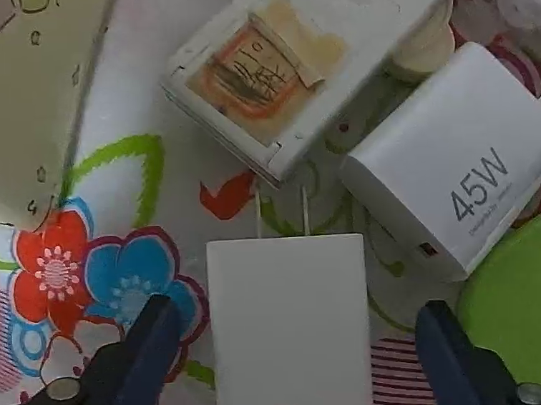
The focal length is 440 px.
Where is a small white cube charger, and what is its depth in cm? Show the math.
Location: (285, 301)
Endpoints: (211, 333), (369, 322)
Apparent size = √((369 − 211)² + (333 − 322)²) = 158 px
Real size ≈ 3.9 cm
Distance = focal length × real size ÷ apparent size = 440 × 3.9 ÷ 158 = 10.9 cm
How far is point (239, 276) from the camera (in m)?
0.106
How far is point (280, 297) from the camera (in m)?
0.105
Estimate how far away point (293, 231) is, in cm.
13.1
